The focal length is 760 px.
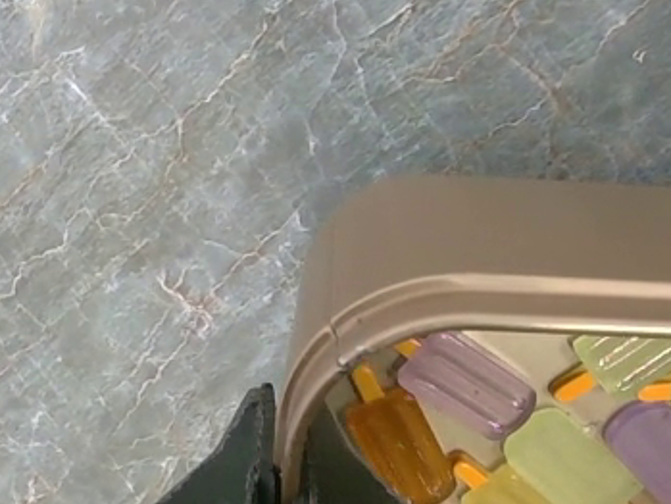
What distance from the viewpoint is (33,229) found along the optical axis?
242 millimetres

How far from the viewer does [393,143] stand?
205 millimetres

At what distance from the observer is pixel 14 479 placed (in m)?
0.262

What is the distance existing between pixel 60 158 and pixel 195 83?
5.2cm

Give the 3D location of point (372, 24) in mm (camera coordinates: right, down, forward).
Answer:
(9, -59, 202)

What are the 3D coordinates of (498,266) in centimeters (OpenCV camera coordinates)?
(2.2, 0.2, 10.5)

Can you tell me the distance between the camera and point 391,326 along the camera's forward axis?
9.9cm

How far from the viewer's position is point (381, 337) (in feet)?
0.326

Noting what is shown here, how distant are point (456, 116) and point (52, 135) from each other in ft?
0.408

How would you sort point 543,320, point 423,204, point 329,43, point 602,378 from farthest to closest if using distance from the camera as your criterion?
point 329,43 > point 602,378 > point 423,204 > point 543,320

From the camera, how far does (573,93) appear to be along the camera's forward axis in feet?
0.628

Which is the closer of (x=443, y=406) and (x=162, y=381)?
(x=443, y=406)

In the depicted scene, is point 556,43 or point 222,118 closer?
point 556,43

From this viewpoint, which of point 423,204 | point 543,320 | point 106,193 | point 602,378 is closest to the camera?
point 543,320

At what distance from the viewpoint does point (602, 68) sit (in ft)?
0.619

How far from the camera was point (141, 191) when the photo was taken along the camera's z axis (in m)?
0.229

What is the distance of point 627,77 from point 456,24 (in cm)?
4.4

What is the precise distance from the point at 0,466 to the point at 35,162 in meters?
0.112

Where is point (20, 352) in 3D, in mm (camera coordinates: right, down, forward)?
(-108, 35, 252)

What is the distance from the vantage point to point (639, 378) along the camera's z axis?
17.2cm

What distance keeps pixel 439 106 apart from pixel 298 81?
3.9 centimetres

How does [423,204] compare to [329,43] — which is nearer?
[423,204]
